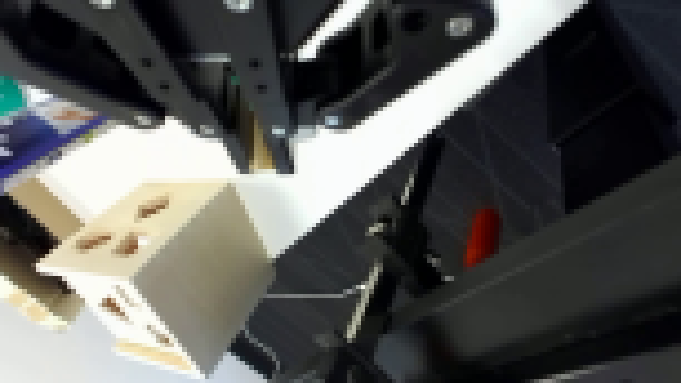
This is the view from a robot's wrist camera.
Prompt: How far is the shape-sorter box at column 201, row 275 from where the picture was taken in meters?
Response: 0.378

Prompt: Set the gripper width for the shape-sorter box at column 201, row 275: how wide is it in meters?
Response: 0.208

